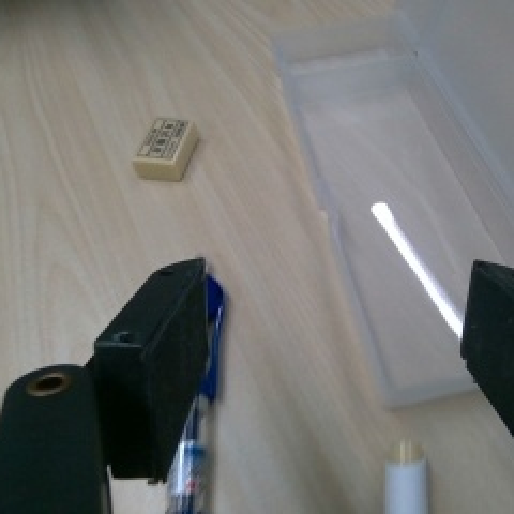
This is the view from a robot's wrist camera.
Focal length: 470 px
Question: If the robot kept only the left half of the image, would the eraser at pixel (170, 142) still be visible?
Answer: yes

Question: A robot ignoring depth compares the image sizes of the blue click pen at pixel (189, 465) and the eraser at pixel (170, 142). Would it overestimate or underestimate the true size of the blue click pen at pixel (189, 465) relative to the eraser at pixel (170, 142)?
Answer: overestimate

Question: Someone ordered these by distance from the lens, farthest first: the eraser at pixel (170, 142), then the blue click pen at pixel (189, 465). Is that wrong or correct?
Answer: correct

